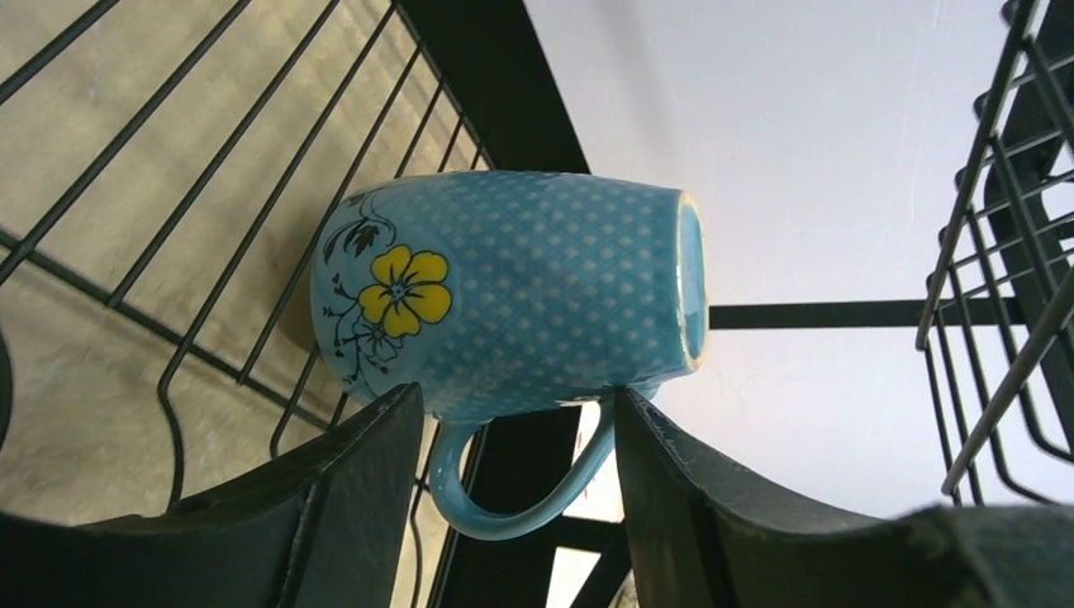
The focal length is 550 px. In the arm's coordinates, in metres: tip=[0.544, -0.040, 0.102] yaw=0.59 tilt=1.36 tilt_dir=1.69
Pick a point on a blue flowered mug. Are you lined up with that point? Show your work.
Blue flowered mug: pixel (507, 291)
Where the gripper would land if it went straight down: (517, 396)
Gap right in the image ~ -0.015 m
Gap up in the image ~ 0.026 m
Image right, in the arm's axes = (cos(yaw), sin(yaw)) = (cos(0.59), sin(0.59)) = (0.831, 0.556)
Image up, in the arm's axes = (-sin(yaw), cos(yaw)) = (-0.556, 0.831)
Move = gap right * image right + gap up * image up = -0.015 * (0.831, 0.556) + 0.026 * (-0.556, 0.831) = (-0.027, 0.013) m
New position = tip + move = (0.544, -0.040) + (-0.027, 0.013) = (0.517, -0.027) m
Length of the move = sqrt((-0.027)**2 + 0.013**2) = 0.030 m
Lined up (within 0.02 m)? 0.030 >= 0.02, so no
